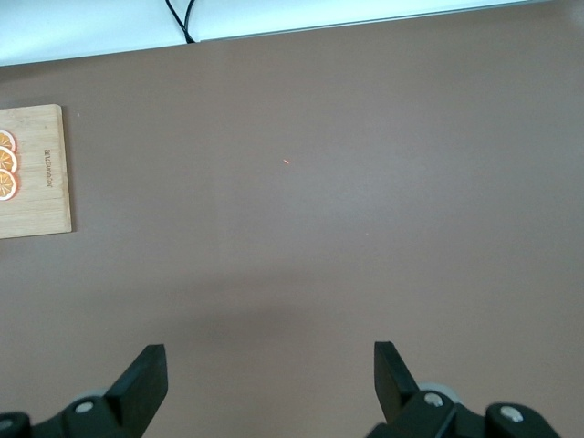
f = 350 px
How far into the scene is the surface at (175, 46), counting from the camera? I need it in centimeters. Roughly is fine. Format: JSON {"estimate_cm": 66}
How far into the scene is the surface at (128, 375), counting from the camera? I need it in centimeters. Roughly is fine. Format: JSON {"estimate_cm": 12}
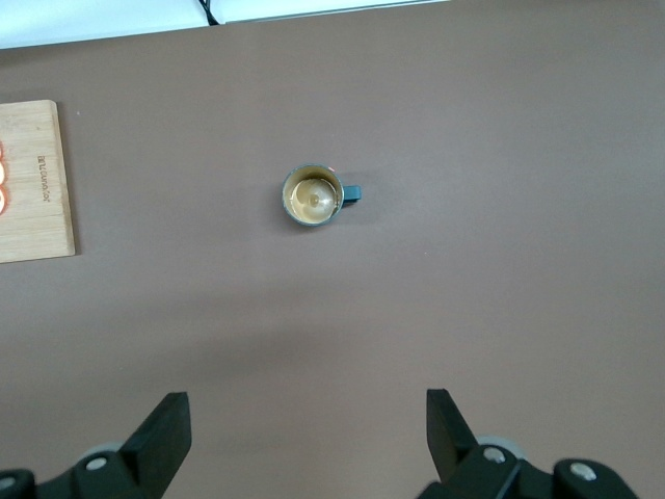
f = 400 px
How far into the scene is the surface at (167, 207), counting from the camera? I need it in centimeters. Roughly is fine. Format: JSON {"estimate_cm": 63}
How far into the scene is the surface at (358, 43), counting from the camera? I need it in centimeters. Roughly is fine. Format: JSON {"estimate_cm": 62}
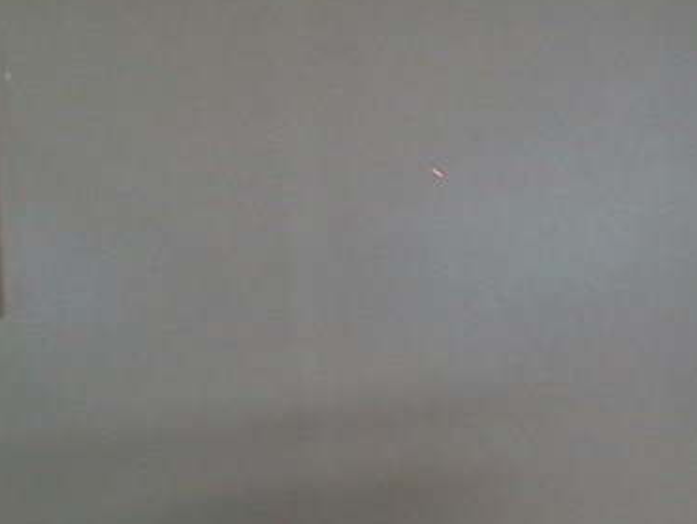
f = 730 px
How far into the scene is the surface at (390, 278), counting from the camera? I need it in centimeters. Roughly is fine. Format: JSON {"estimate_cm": 65}
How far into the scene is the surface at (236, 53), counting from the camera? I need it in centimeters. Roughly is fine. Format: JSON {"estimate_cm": 68}
